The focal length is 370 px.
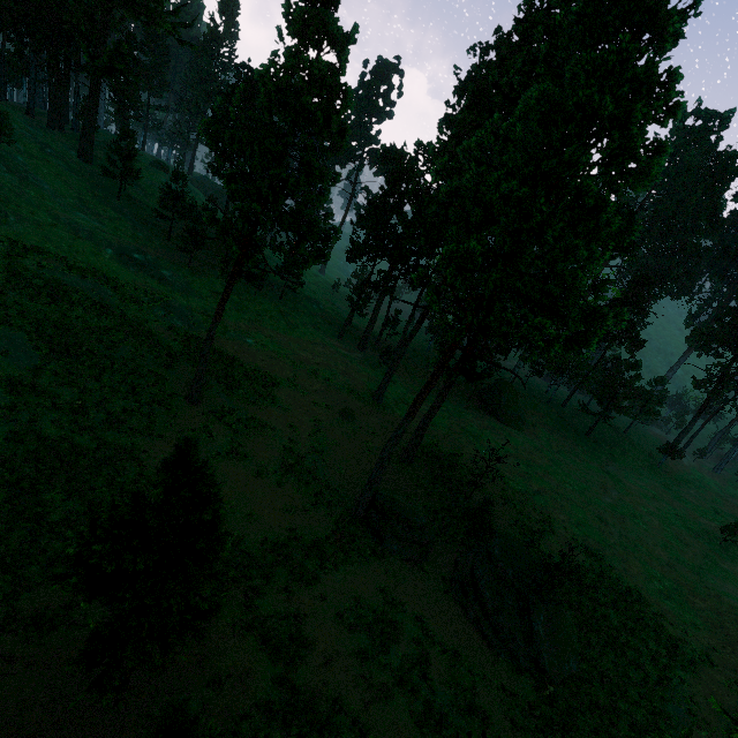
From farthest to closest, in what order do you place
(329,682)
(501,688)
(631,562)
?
(631,562), (501,688), (329,682)

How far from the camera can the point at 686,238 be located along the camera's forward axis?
64375mm

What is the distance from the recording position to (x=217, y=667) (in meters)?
13.2

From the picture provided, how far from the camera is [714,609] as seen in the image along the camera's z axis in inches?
1177

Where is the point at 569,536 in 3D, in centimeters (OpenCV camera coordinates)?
(1745, 1464, 3219)

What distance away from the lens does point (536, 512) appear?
33781 millimetres

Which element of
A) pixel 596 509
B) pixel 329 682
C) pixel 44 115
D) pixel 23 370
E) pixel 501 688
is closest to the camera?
pixel 329 682

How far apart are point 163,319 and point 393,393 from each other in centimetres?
2606

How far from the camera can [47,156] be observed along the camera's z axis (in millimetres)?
44094

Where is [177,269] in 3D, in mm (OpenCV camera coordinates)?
(-21317, -11074, 40969)

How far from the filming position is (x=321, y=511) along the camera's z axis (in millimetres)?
23172

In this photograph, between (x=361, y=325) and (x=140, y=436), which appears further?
(x=361, y=325)

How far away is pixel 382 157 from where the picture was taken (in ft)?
160

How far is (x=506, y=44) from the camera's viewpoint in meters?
29.2

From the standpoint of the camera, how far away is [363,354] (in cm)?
5359

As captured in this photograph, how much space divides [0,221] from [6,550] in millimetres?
27915

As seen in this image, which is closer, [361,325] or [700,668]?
[700,668]

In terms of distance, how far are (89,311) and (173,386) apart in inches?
321

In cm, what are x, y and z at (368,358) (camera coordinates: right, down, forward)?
(-8, -158, 5322)

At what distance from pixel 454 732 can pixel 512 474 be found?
26.9 meters

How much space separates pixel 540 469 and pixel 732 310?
46.6 m

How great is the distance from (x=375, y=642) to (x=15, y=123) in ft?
214

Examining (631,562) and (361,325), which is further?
(361,325)
